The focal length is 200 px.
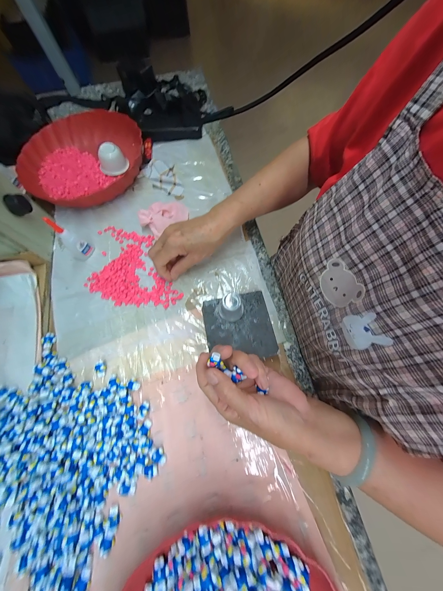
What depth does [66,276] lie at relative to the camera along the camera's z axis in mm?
356

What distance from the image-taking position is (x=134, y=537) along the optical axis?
9.26 inches

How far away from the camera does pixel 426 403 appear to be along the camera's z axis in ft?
0.503

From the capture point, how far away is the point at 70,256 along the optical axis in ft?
1.203

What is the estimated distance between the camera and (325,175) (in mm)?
304

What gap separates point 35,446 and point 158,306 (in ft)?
0.726

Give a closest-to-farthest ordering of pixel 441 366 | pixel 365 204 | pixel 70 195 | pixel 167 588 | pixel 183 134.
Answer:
pixel 441 366, pixel 365 204, pixel 167 588, pixel 70 195, pixel 183 134

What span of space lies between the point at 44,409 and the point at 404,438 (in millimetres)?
400

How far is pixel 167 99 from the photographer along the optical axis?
0.473 m

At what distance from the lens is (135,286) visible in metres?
0.339

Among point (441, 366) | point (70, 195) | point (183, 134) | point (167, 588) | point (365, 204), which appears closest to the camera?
point (441, 366)

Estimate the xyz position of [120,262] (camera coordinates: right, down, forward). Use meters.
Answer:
(-0.178, -0.059, 0.355)

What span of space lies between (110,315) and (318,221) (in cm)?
32.9

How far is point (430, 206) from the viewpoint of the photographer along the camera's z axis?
0.147m

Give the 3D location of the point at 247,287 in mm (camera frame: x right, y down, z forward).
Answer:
(44, -14, 338)

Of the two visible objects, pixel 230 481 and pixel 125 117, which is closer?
pixel 230 481

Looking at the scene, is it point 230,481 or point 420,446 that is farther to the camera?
point 230,481

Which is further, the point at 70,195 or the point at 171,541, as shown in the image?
the point at 70,195

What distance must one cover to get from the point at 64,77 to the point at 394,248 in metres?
0.911

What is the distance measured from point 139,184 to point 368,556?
66.5 centimetres

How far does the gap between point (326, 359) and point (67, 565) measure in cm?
37.0

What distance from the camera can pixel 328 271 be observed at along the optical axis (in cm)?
21.9

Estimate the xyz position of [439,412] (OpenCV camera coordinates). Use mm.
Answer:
(159, 85, 146)
